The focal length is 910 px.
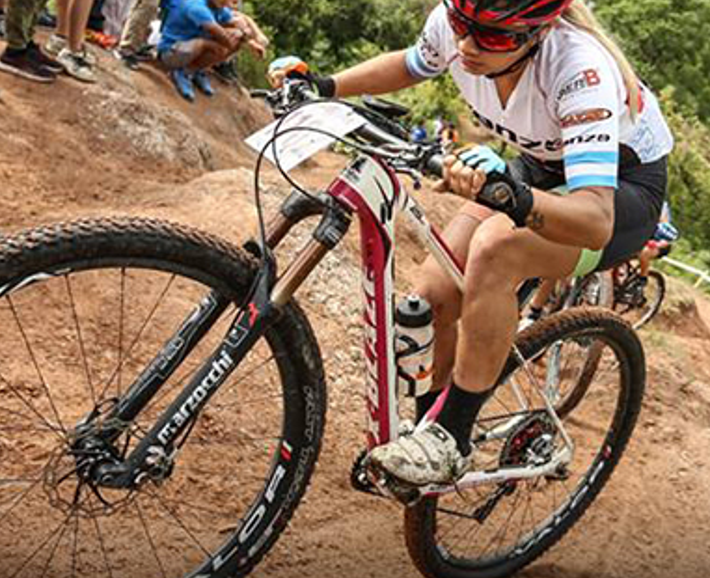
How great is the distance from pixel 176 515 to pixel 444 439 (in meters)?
1.04

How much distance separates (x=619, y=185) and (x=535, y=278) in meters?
0.51

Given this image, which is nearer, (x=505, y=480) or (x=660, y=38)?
(x=505, y=480)

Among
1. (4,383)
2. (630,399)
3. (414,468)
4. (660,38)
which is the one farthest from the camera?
(660,38)

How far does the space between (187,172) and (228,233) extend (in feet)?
7.64

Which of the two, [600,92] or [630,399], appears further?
[630,399]

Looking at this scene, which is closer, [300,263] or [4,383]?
[300,263]

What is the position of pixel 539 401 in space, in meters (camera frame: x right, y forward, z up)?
(0.76, 3.94, -0.46)

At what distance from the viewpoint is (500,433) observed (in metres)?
3.87

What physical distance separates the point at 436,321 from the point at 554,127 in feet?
2.80

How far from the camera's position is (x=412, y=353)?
336cm

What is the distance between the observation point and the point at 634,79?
3.54m

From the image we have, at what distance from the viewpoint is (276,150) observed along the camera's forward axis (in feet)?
8.71

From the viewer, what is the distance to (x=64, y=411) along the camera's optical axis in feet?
12.9

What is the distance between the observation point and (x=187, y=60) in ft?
31.5

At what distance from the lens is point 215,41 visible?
31.5ft

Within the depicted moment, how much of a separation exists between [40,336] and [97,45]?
234 inches

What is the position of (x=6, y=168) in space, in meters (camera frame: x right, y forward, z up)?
(-2.43, 6.06, 0.83)

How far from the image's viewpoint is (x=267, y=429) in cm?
442

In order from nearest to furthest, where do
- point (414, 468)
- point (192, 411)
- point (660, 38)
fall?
1. point (192, 411)
2. point (414, 468)
3. point (660, 38)

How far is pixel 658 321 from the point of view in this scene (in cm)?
1073

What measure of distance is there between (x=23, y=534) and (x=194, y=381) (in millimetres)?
1021

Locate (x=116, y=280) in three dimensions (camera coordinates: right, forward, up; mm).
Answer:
(-1271, 4732, 43)
